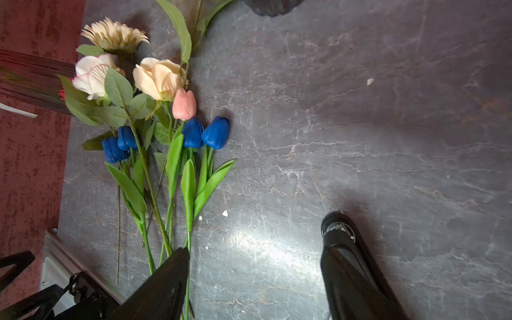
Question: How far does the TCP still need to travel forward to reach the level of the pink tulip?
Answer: Roughly 208 mm.

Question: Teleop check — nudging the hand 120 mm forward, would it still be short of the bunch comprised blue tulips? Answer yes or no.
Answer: Yes.

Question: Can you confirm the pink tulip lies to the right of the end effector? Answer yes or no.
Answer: No.

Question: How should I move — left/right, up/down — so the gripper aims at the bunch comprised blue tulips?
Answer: Left by 51 mm, up by 5 mm.

